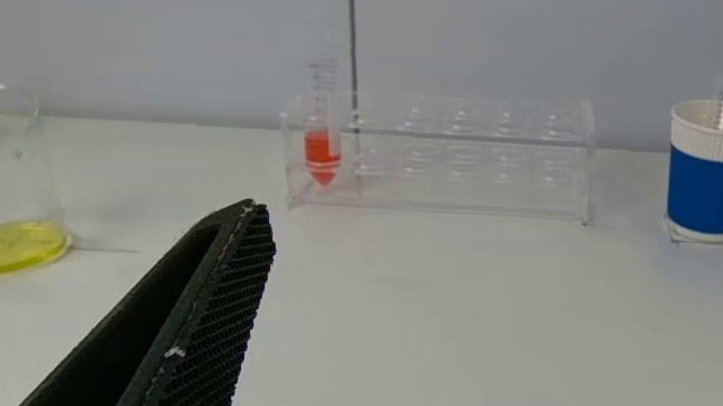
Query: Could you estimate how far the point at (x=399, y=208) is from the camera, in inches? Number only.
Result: 22.7
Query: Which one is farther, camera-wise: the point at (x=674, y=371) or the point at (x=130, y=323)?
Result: point at (x=674, y=371)
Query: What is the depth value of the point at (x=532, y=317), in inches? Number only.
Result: 17.0
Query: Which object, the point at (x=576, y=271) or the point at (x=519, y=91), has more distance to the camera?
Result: point at (x=519, y=91)
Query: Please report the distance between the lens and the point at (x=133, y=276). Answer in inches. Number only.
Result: 19.7
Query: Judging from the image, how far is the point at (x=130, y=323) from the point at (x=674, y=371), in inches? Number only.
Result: 13.8
